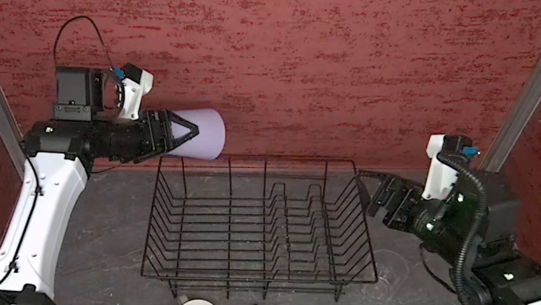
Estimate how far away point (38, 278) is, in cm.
50.4
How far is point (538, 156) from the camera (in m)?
1.089
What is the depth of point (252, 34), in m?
0.977
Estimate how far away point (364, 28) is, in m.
0.968
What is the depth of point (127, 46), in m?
0.999
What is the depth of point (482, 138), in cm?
120.5
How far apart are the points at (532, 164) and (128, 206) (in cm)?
95.1
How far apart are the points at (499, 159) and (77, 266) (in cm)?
107.0
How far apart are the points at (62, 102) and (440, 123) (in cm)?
89.5
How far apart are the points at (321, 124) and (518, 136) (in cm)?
47.5
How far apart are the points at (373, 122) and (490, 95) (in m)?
0.264
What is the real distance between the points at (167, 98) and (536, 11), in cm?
77.8
